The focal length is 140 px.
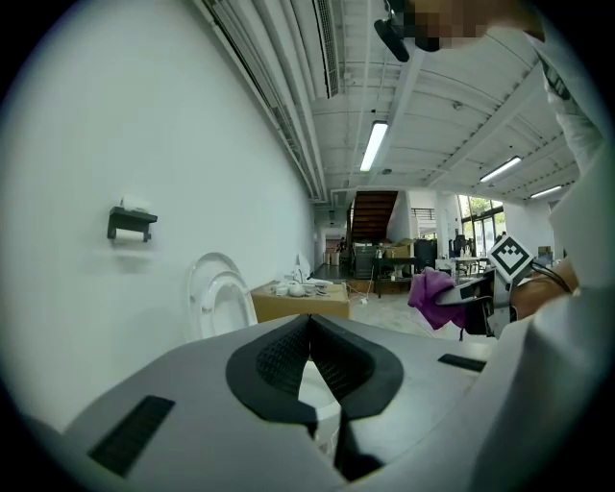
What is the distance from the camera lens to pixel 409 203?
3.476 meters

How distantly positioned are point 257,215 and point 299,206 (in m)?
1.750

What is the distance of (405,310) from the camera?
2052 mm

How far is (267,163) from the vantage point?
60.70 inches

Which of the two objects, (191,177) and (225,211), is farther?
(225,211)

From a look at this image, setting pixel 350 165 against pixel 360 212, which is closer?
pixel 350 165

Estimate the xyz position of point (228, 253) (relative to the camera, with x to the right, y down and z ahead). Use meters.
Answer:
(-0.553, 0.070, 0.942)

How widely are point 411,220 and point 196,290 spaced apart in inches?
187.44

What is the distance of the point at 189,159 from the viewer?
59.4 centimetres

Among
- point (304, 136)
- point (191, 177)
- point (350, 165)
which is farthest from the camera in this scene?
point (350, 165)

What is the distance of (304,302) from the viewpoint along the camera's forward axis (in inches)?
39.16

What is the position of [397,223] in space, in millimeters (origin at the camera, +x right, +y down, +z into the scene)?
(2857, -630, 4181)

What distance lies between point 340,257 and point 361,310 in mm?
3000

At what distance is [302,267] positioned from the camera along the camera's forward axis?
266.2 cm

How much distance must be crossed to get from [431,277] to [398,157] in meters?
3.375

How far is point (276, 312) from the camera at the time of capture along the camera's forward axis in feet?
3.361

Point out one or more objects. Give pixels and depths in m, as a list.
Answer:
- purple cloth (431,294): 0.201 m

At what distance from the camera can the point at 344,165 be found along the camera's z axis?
301.2 cm
